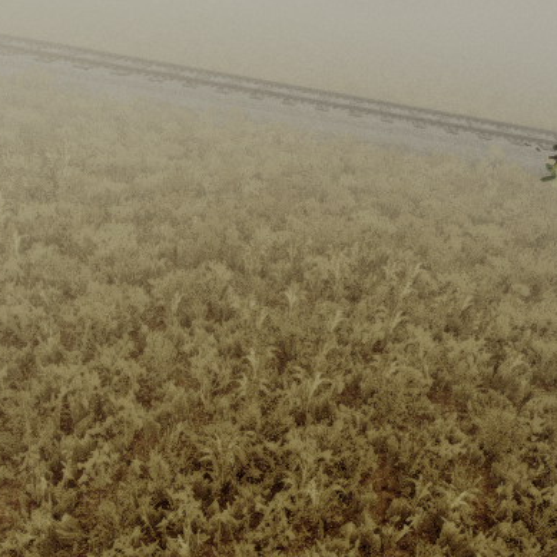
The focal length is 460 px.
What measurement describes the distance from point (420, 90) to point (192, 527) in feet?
68.8

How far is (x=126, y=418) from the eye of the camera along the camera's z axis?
4.77 metres

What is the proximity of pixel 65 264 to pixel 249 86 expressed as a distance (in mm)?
11971

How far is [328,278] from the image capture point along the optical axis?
7484 mm

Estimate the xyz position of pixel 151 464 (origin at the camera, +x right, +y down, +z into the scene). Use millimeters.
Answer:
(-1123, 1682, 4152)

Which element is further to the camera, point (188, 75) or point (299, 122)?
point (188, 75)

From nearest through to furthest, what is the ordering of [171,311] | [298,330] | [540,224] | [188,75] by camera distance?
[298,330], [171,311], [540,224], [188,75]

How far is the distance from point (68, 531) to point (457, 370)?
4.64 meters

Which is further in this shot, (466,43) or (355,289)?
(466,43)

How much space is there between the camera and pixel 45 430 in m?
4.64

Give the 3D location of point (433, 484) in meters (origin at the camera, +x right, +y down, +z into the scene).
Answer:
(1.56, 2.08, 4.36)

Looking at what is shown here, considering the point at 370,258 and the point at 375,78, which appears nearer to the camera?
the point at 370,258

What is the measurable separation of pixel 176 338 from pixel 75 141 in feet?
22.5

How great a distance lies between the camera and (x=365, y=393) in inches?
221

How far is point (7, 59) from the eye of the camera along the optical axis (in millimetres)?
15576

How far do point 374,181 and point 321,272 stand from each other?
4155 mm

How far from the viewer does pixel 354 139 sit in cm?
1305

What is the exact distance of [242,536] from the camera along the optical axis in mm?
4227

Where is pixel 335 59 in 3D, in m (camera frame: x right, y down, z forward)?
(3.36, -12.22, 26.31)

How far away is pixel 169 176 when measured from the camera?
1016 centimetres

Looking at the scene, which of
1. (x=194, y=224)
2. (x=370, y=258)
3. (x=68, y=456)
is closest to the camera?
(x=68, y=456)

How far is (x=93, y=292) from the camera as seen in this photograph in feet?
21.4

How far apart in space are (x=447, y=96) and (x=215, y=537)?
21.4 m
